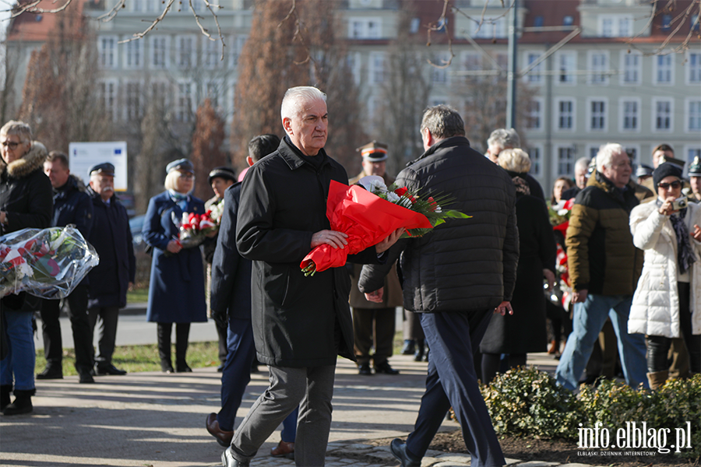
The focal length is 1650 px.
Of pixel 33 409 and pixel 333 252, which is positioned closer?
pixel 333 252

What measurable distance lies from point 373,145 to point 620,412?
7.95m

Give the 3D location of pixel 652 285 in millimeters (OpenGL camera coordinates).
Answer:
(2389, -410, -13055)

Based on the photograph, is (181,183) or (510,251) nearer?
(510,251)

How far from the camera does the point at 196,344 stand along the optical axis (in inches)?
940

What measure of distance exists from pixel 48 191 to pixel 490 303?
4680 mm

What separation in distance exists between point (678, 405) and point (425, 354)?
9.47 meters

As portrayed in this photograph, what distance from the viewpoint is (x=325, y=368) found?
27.1ft

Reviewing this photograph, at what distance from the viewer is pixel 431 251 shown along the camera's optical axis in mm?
9492

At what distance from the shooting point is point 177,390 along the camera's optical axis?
15477 millimetres

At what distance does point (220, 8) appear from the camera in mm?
9883

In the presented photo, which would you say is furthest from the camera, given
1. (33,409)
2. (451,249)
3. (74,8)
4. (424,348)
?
(74,8)

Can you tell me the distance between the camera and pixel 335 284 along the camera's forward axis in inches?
320

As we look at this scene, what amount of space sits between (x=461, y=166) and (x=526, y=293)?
3306 mm

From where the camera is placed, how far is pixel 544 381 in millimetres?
11141

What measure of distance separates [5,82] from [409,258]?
164ft

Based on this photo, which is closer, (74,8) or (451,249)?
(451,249)

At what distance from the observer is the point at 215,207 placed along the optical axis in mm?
17578

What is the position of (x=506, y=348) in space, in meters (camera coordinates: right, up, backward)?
(1.19, -0.87, -12.52)

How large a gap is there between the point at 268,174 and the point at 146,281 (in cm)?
3542

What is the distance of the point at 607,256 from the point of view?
1346 centimetres

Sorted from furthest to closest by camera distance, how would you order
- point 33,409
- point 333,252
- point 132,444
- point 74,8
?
point 74,8, point 33,409, point 132,444, point 333,252

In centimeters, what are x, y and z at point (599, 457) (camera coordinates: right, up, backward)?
(151, -136, -1003)
